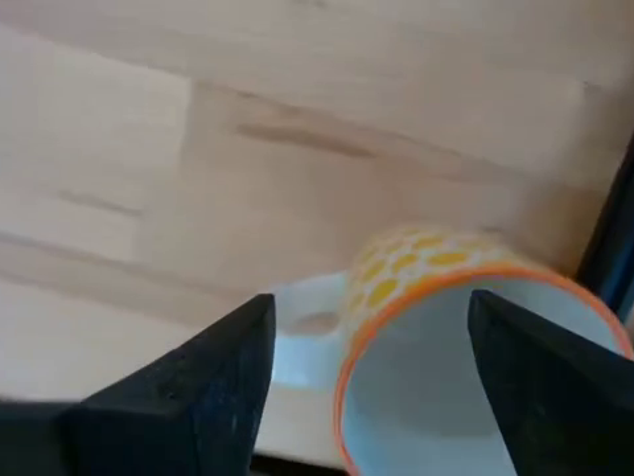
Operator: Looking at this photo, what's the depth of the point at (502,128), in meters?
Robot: Approximately 0.203m.
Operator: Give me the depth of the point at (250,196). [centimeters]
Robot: 21.1cm, roughly.
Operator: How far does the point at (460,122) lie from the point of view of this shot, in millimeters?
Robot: The camera is 202mm from the point at (460,122).
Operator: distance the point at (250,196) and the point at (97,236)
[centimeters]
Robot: ~7.9cm
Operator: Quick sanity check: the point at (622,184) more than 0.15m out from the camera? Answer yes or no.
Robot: yes
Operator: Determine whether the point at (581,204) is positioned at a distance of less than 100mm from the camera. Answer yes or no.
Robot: no
